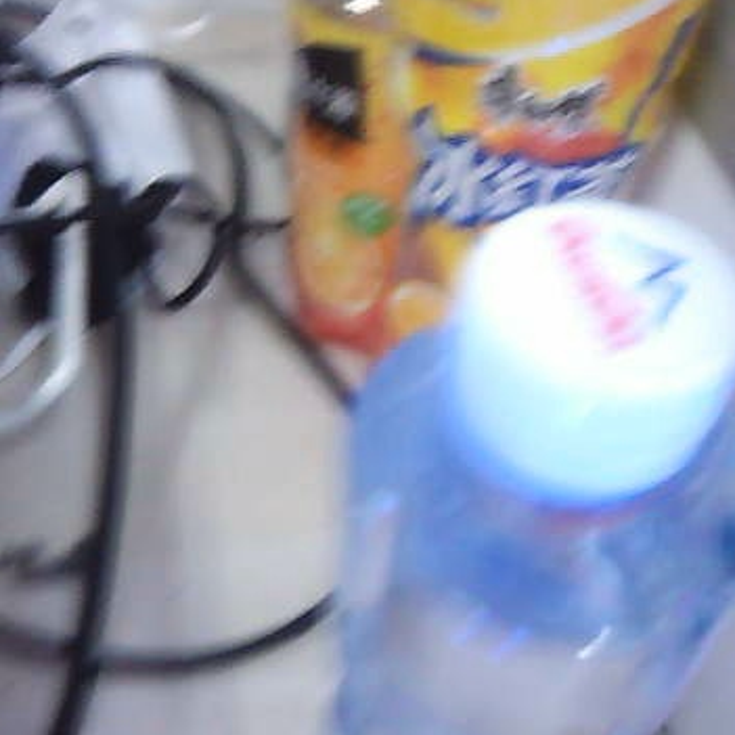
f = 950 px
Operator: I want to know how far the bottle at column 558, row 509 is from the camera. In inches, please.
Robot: 4 in
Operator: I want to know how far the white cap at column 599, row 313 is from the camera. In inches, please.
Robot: 4 in
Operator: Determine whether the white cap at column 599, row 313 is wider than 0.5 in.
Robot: Yes
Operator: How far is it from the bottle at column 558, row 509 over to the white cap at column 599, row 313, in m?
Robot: 0.02 m
